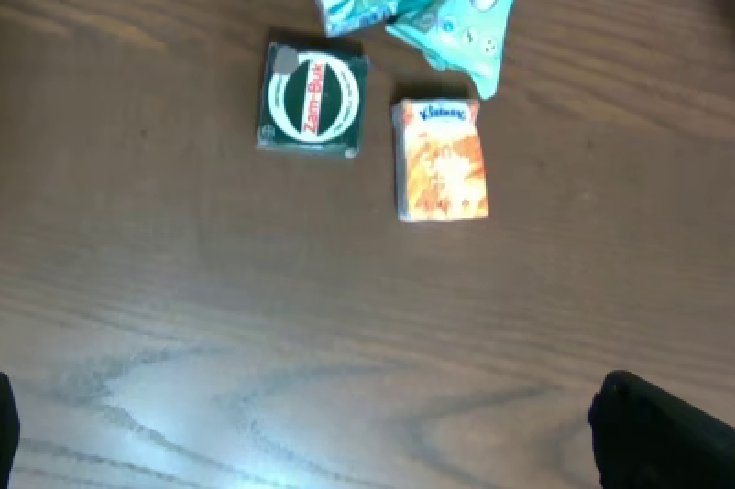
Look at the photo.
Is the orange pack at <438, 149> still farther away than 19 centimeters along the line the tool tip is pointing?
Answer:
yep
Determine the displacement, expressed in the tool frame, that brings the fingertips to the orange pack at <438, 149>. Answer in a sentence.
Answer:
Measured from the fingertips in the gripper frame, the orange pack at <438, 149> lies 8.3 centimeters right, 5.9 centimeters down and 26.2 centimeters forward.
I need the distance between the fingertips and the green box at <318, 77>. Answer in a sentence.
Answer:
The Euclidean distance from the gripper fingertips to the green box at <318, 77> is 28.8 centimeters.
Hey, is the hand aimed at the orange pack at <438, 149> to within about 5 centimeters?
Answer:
nope
